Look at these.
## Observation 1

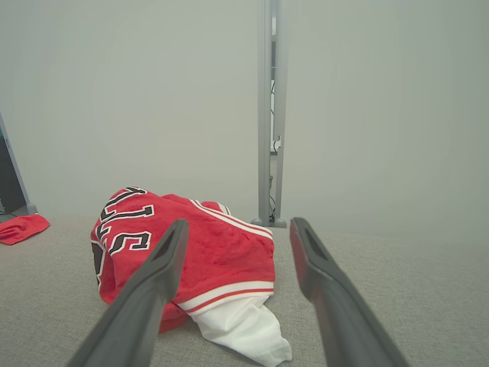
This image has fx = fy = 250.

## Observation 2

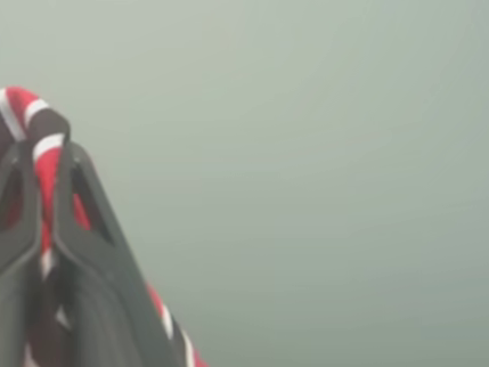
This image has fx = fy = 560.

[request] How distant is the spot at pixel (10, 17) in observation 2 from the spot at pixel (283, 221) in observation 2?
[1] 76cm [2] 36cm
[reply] [2]
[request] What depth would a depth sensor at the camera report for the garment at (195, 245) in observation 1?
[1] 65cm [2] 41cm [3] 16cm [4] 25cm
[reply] [4]
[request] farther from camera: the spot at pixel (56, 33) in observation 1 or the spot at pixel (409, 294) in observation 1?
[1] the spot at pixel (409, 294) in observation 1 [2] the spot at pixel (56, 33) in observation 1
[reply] [2]
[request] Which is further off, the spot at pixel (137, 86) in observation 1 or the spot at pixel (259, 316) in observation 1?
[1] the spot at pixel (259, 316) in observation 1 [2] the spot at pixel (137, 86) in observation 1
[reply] [2]
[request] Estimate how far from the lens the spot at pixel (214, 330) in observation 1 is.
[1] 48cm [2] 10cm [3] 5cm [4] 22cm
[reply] [4]
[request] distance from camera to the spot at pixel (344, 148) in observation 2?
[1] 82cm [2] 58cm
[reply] [2]
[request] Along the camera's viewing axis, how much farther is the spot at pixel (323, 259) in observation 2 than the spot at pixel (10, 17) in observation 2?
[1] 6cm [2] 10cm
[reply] [2]
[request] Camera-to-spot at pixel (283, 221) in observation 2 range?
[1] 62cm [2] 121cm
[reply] [1]
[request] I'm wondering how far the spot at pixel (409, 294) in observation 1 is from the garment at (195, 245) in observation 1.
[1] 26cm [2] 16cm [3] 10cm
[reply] [1]
